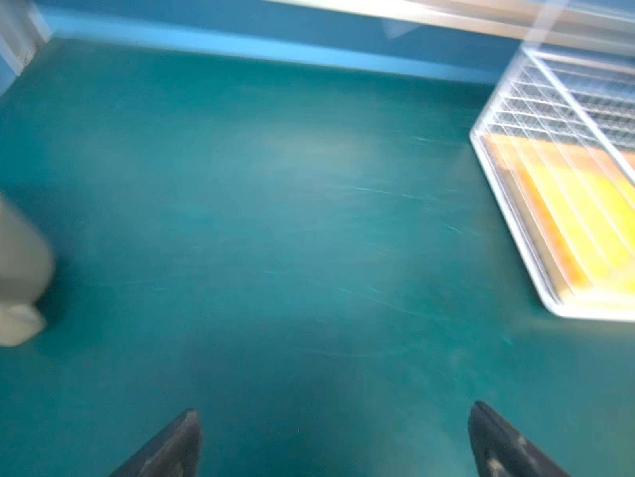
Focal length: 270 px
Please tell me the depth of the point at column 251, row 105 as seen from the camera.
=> 301 millimeters
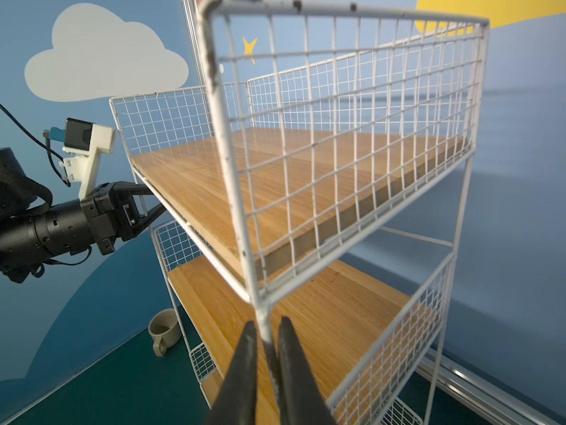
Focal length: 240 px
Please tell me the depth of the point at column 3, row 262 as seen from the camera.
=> 234 millimeters
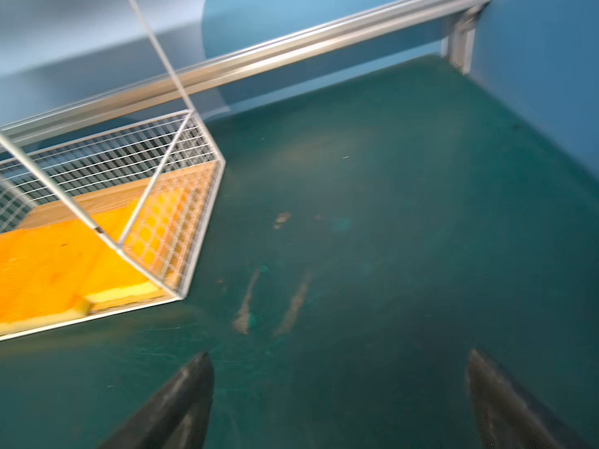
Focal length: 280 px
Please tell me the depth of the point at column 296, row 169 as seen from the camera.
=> 349 millimeters
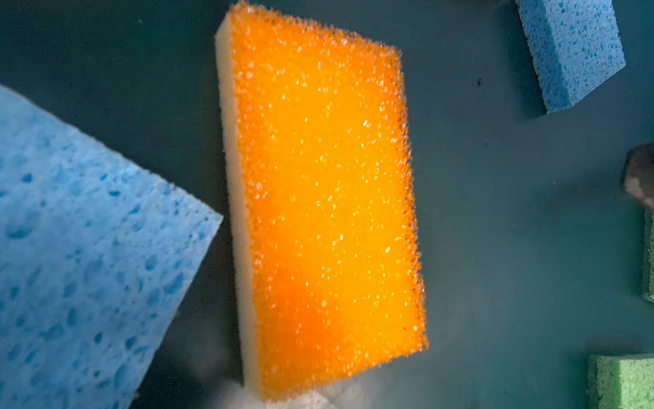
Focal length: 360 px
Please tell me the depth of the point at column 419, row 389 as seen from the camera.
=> 161 millimeters
